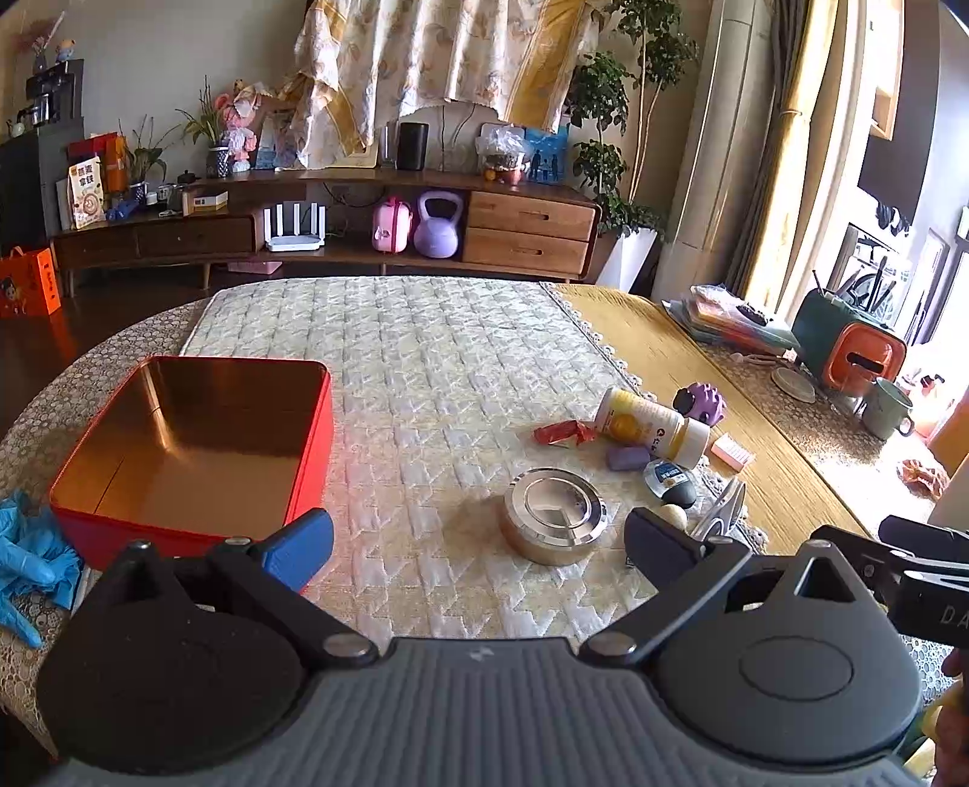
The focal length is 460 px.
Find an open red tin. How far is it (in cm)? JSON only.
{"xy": [181, 533], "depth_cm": 20.1}
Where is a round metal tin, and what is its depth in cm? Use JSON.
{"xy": [554, 523], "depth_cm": 30.2}
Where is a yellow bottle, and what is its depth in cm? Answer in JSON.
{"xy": [650, 423], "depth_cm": 38.9}
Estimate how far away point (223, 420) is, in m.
0.363
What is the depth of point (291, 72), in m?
1.364
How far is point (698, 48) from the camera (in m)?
1.314
